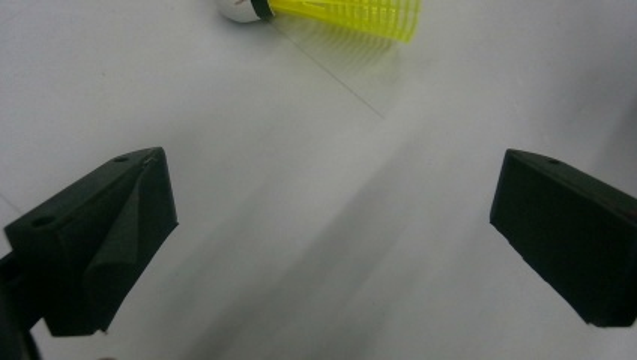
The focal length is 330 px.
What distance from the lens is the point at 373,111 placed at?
14.5 cm

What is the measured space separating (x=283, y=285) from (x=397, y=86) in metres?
0.101

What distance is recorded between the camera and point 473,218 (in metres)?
0.140

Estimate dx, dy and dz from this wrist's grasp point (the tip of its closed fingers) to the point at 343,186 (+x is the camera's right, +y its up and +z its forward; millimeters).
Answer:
(5, -7, 26)

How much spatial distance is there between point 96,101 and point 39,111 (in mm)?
20

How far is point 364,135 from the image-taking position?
0.141m

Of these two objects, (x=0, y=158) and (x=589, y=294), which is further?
(x=0, y=158)

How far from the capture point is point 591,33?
180mm

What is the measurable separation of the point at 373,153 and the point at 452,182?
3.8 centimetres

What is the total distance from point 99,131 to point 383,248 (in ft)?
0.391

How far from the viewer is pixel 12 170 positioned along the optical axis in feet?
0.379

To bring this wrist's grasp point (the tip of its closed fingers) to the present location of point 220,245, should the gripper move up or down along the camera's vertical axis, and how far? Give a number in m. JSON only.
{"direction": "down", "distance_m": 0.029}

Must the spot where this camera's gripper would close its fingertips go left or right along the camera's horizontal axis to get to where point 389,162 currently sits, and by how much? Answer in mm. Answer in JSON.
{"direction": "right", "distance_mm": 26}

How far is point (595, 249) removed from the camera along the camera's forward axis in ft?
0.199

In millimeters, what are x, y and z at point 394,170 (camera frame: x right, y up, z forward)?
(32, 4, 140)

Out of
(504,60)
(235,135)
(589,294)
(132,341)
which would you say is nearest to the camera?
(589,294)

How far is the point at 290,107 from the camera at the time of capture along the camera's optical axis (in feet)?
0.456

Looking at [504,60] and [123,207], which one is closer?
[123,207]

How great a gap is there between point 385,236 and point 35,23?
0.164 meters

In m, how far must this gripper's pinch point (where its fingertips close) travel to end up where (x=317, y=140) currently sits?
0.033

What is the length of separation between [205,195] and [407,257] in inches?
3.28

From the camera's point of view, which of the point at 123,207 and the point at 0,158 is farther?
the point at 0,158

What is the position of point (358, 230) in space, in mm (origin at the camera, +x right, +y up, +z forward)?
(16, -20, 131)

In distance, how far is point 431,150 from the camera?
0.145 meters

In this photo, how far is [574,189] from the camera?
0.216ft

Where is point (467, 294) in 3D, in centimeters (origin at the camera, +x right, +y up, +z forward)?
(6.0, -4.6, 13.2)

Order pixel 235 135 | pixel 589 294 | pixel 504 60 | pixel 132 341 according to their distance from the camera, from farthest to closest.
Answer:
pixel 504 60, pixel 235 135, pixel 132 341, pixel 589 294
